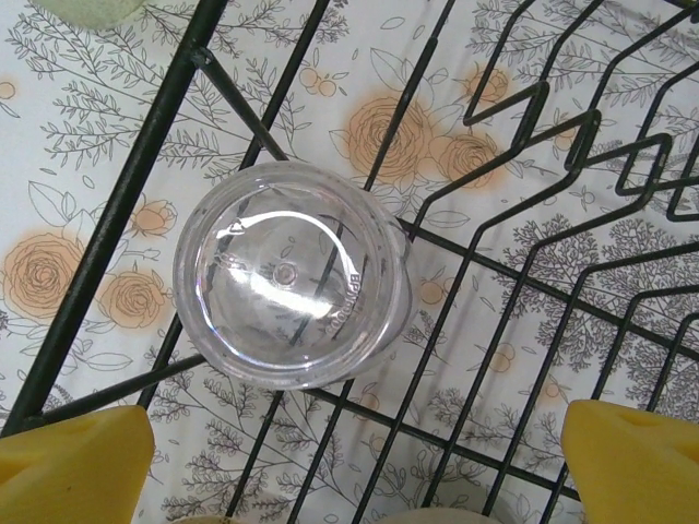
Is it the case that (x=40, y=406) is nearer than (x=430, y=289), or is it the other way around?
(x=40, y=406)

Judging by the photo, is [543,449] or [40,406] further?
[543,449]

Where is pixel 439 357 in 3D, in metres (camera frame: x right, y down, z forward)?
(0.042, 0.046, 0.206)

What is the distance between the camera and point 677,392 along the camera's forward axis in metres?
0.21

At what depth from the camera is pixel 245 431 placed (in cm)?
20.0

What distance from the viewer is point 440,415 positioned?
0.674ft

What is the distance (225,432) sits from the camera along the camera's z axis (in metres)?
0.20

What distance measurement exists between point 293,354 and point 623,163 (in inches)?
7.95

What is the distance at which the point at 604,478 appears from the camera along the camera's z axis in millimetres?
80

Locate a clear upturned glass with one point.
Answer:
(289, 288)

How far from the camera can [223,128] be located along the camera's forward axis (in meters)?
0.20

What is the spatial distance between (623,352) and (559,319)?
0.04m

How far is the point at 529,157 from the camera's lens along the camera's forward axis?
0.692 ft

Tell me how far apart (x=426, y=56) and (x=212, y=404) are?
0.20 m

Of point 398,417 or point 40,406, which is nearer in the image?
point 40,406

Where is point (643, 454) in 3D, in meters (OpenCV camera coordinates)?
(0.048, 0.032, 0.069)

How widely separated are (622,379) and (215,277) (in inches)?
8.16

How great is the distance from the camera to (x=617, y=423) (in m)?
0.08
